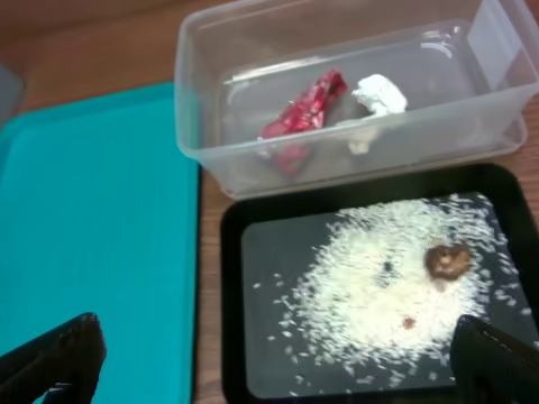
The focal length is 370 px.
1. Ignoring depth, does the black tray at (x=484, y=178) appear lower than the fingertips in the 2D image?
No
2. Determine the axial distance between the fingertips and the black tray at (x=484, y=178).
About 245 millimeters
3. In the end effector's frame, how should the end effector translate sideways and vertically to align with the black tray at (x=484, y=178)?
Right by 193 millimeters and down by 50 millimeters
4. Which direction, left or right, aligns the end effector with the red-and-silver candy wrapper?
Right
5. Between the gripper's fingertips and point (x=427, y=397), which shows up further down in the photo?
Point (x=427, y=397)
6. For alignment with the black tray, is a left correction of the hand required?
No
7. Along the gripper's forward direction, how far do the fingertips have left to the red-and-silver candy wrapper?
About 337 millimeters
